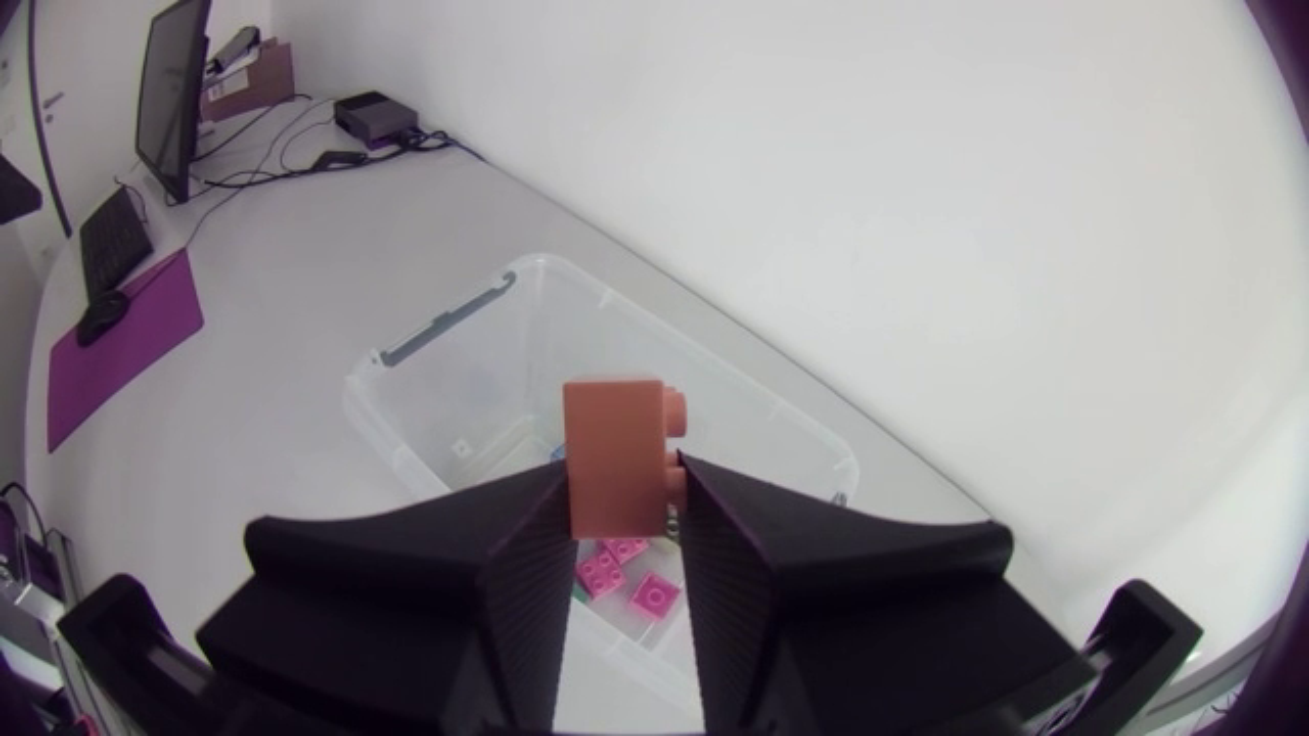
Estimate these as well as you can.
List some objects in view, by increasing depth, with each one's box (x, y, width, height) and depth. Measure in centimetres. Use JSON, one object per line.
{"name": "pink toy brick", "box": [630, 572, 51, 47], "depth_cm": 33.3}
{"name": "pink toy brick", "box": [577, 552, 49, 47], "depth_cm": 33.7}
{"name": "clear plastic bin", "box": [344, 256, 515, 460], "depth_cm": 35.9}
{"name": "small black box", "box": [333, 92, 86, 55], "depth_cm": 75.3}

